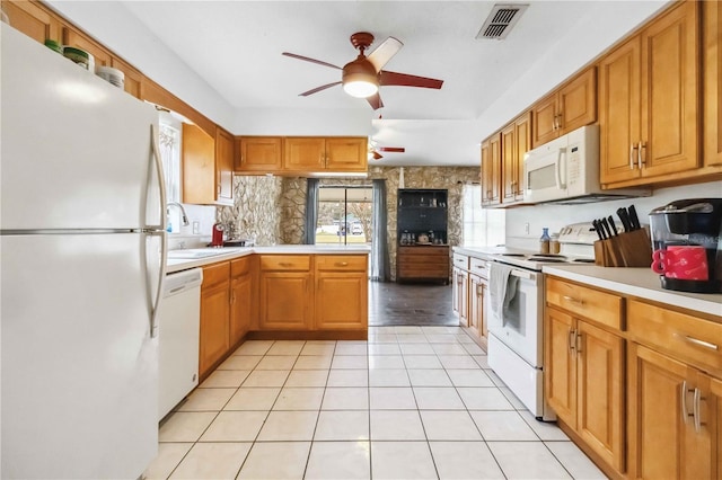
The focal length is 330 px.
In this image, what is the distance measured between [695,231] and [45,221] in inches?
84.5

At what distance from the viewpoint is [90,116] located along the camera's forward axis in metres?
1.09

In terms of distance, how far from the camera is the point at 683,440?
3.58ft

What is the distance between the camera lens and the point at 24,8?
1421 millimetres

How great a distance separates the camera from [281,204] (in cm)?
722

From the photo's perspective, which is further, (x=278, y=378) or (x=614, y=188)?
(x=278, y=378)

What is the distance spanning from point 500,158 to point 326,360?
8.70 ft

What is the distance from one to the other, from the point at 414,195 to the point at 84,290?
6.93 m

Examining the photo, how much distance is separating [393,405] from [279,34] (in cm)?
255

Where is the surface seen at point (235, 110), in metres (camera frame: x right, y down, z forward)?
(-1.39, -1.42, 3.67)

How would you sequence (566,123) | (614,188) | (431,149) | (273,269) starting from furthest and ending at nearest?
(431,149) → (273,269) → (566,123) → (614,188)

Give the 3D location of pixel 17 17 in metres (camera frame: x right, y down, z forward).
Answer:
(-1.44, -0.93, 1.39)

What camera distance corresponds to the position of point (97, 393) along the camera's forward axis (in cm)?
113

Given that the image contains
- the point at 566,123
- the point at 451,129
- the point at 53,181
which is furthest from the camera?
the point at 451,129

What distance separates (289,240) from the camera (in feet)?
24.1

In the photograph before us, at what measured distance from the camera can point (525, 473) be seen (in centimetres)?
152

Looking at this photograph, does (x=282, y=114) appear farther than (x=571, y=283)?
Yes

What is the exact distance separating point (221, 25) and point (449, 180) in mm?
6027

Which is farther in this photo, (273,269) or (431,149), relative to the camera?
(431,149)

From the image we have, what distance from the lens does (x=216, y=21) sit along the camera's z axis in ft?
6.97

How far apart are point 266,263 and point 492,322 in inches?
84.6

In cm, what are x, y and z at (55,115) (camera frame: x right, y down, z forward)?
(-89, -36, 97)

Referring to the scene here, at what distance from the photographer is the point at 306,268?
3.36 m
